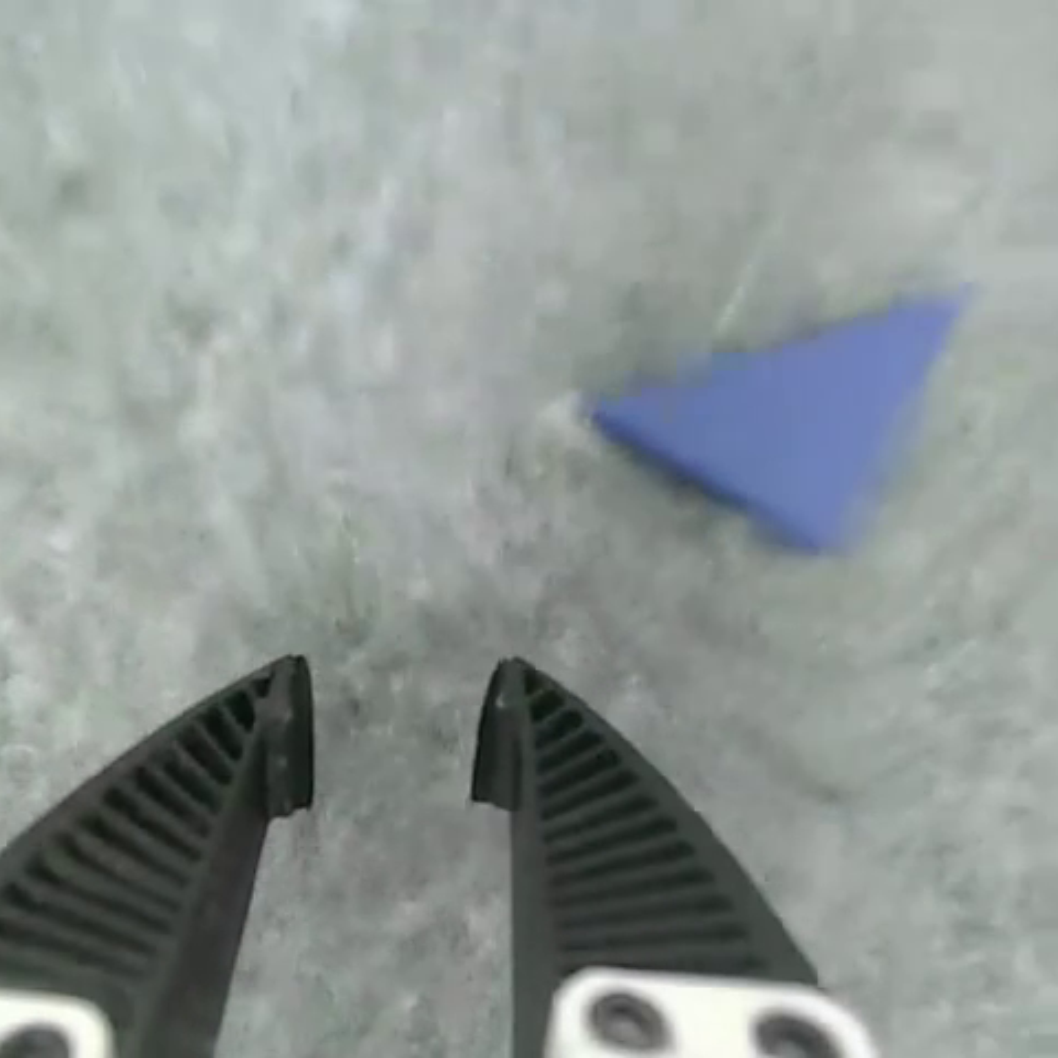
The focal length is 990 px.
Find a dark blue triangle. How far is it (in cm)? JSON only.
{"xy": [787, 428], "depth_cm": 15.9}
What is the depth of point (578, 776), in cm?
10.6
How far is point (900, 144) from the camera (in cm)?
17.5
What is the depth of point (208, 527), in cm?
14.9
